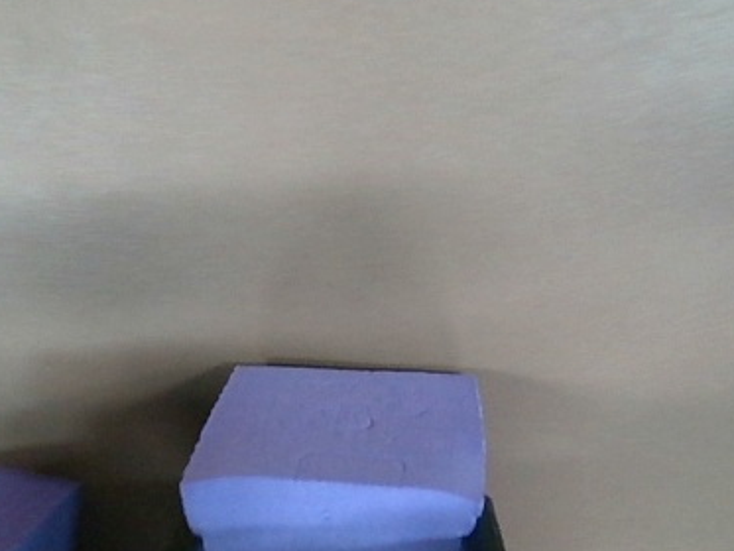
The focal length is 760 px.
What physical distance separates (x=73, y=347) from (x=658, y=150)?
15.9 centimetres

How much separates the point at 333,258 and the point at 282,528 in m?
0.074

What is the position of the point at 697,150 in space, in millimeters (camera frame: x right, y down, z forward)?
(80, -30, 182)

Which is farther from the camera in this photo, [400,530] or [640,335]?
[640,335]

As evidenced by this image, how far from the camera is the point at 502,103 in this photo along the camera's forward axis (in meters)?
0.184

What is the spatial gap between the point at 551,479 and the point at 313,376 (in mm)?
70

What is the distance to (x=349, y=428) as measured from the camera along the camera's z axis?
0.161 m

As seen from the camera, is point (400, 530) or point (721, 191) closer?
point (400, 530)

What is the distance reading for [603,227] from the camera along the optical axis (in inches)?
7.37

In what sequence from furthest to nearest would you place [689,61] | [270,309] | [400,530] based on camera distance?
[270,309], [689,61], [400,530]

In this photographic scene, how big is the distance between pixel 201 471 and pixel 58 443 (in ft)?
0.289

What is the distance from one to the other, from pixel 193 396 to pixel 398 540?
0.083 metres

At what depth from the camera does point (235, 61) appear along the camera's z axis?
0.190 metres

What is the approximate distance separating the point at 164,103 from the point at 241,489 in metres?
0.102

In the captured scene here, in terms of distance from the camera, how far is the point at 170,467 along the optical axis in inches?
8.25

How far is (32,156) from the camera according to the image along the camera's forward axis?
0.199 meters

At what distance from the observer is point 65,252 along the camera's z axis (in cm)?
20.3

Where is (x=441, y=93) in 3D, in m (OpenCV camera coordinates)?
(0.018, -0.045, 0.186)

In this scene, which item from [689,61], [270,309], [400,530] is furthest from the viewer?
[270,309]

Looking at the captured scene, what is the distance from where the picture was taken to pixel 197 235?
19.8 cm

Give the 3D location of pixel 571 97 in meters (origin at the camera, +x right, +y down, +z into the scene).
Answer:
(0.050, -0.043, 0.183)

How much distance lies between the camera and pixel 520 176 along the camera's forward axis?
0.187 metres
